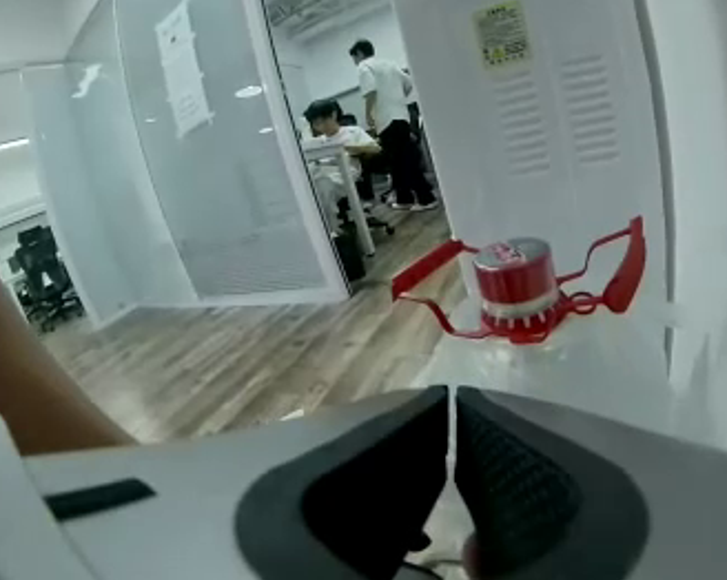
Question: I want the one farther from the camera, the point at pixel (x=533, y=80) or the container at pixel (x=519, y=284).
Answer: The point at pixel (x=533, y=80) is further.

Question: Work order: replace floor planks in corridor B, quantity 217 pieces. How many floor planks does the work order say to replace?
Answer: The work order says to replace 217 pieces.

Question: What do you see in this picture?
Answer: I see dark gripper jaws in front of a red-and-silver lid with two red side handles, a white vented panel behind it, and two people in an office beyond a glass partition and wood-look floor.

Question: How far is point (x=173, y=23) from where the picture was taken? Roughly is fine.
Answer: Close to 142 cm.

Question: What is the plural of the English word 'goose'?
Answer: Geese

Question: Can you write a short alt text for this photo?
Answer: A red-and-silver lidded item with red handles stands near a white vented panel, with an office visible through a doorway.

